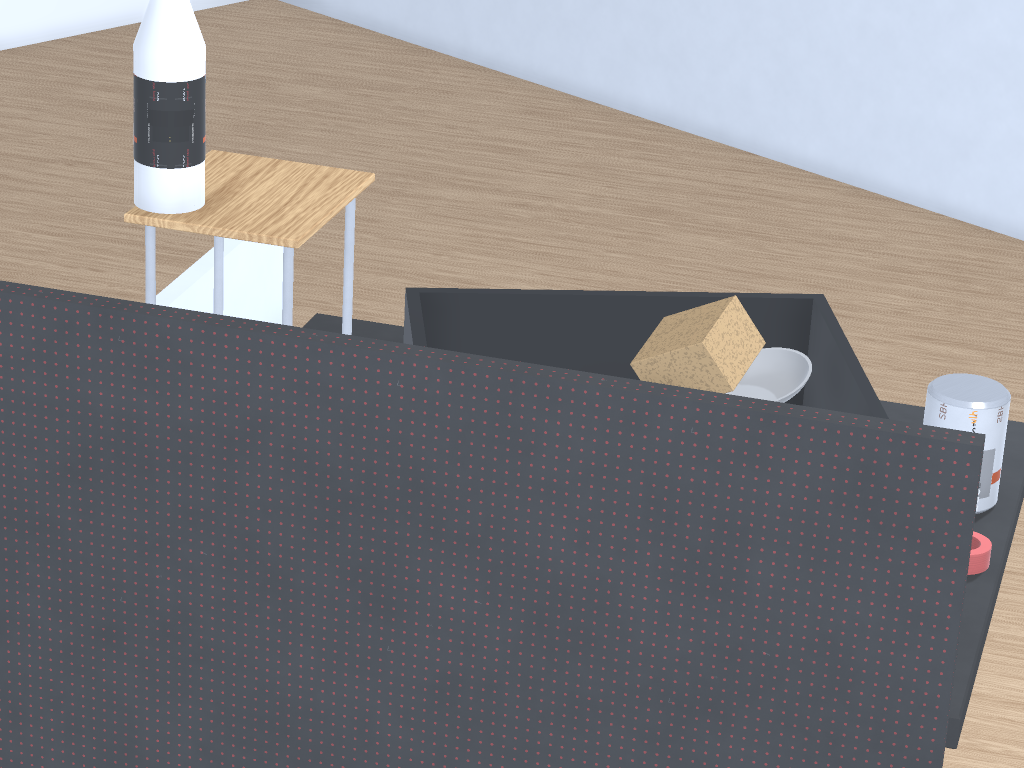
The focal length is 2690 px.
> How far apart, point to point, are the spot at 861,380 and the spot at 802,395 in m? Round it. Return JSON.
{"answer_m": 0.2}
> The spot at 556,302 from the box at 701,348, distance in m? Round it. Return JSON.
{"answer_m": 0.2}
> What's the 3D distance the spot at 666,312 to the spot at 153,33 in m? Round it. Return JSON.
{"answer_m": 0.6}
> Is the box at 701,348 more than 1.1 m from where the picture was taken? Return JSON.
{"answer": true}
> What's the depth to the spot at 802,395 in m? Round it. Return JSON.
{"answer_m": 2.6}
